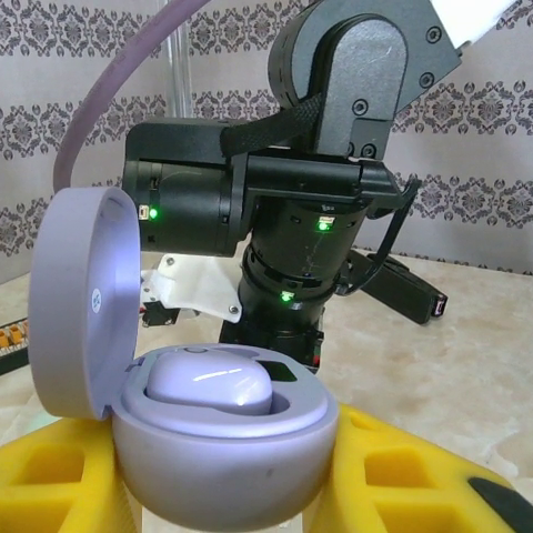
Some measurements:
In this image, the depth of the seated earbud located at 204,383 is roughly 0.07 m.
Lengthwise, the seated earbud located at 204,383 comes in at around 0.02 m.
